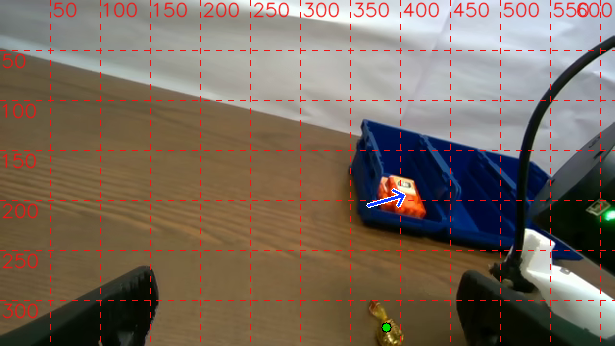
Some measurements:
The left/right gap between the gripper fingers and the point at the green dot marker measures 6.6 centimetres to the right.
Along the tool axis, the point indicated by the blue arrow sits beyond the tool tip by 27.0 centimetres.
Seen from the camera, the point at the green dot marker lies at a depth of 26.6 centimetres.
